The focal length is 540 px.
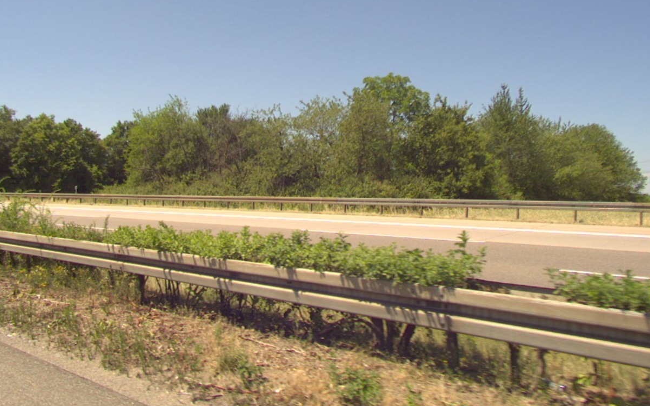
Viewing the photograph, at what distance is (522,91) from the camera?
6847 centimetres

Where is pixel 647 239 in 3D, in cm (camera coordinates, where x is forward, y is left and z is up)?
(1481, -815, -88)

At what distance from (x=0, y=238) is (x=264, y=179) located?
31.8m

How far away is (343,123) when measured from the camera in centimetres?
4450

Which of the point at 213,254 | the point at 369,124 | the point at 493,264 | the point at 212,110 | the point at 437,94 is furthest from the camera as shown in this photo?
the point at 212,110

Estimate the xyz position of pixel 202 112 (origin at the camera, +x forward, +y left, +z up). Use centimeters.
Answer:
(6289, 1459, 1049)

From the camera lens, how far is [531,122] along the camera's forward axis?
62.2m

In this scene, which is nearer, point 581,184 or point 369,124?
point 369,124

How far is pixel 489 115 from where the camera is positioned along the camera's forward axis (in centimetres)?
6653

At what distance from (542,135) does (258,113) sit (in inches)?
1604

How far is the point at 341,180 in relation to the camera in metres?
39.7

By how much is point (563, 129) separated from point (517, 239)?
64.7 meters

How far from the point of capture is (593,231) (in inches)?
674

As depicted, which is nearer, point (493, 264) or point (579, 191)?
point (493, 264)

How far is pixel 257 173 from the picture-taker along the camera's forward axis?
3964 cm

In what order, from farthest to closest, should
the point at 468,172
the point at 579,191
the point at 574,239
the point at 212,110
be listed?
the point at 579,191 → the point at 212,110 → the point at 468,172 → the point at 574,239

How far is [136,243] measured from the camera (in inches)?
558

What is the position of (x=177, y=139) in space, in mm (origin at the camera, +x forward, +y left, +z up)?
(47820, 13292, 5571)

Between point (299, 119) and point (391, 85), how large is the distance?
1299 cm

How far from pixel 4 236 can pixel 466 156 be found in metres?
44.0

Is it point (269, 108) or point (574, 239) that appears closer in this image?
point (574, 239)

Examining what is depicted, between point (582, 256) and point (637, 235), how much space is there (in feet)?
17.8

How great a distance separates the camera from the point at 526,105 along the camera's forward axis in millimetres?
68464
